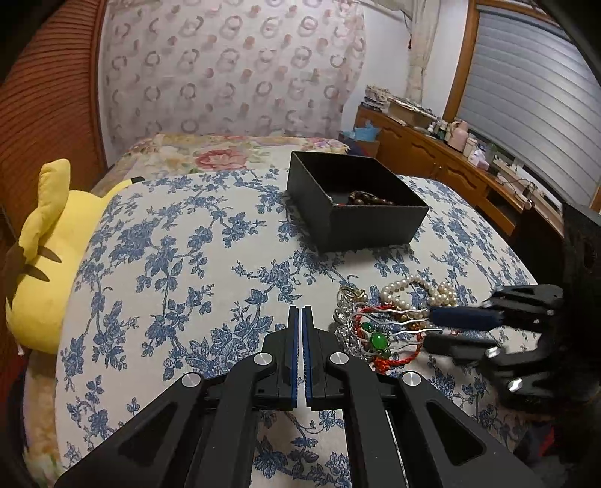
What is the depth value of the blue-flowered cloth @ column 180, row 263? In centimetres, please. No need to be exact.
19 centimeters.
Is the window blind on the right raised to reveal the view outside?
No, it is lowered
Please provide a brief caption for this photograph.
Robot grippers near jewellery and a box
For this image, determine the depth of the black box @ column 357, row 222. In centimetres, please. No need to be exact.
21 centimeters.
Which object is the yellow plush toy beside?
The table with the patterned cloth
